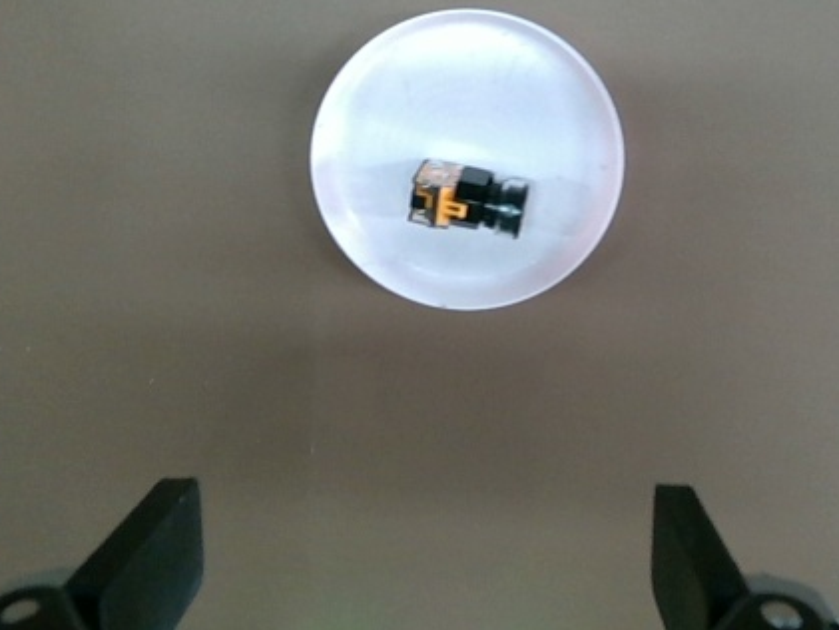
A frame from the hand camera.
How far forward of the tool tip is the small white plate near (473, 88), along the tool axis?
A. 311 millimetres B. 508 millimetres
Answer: A
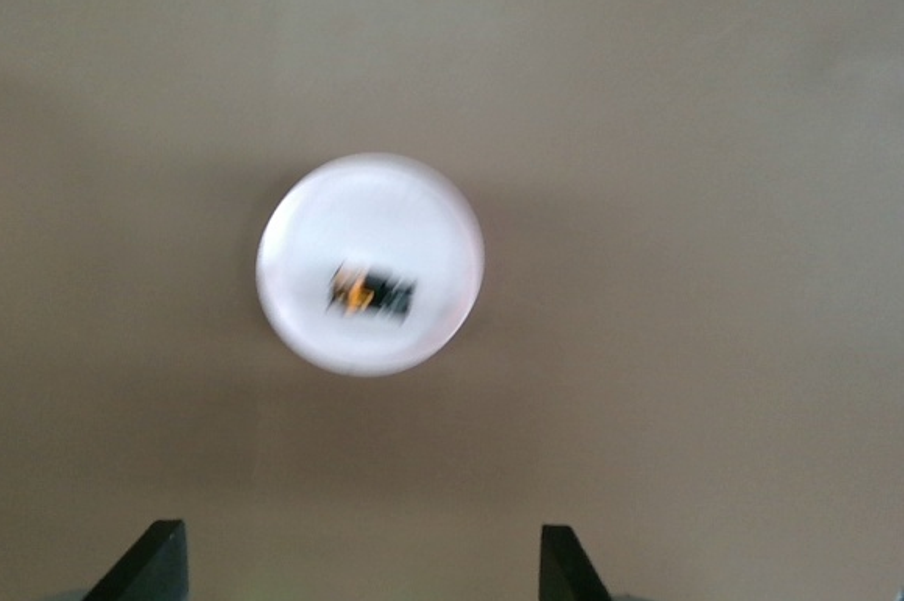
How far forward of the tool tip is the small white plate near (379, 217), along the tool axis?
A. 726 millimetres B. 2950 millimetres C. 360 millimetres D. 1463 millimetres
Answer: C
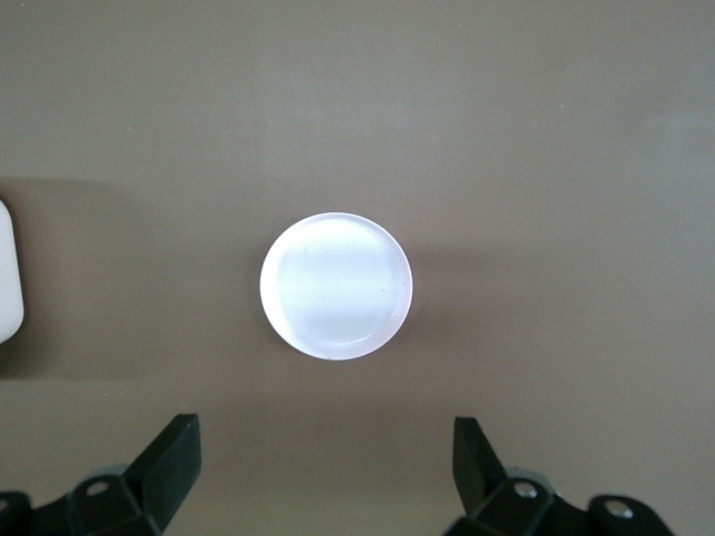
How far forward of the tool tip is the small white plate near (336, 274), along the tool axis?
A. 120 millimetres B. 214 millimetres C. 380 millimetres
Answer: C
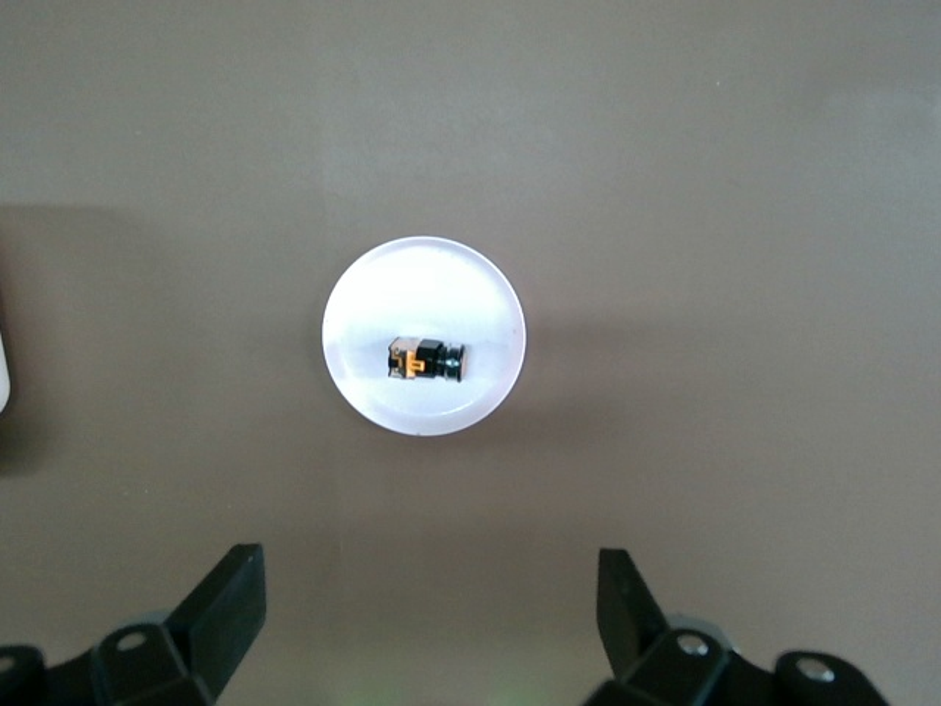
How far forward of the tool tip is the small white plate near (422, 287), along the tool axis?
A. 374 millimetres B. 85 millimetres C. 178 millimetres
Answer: A
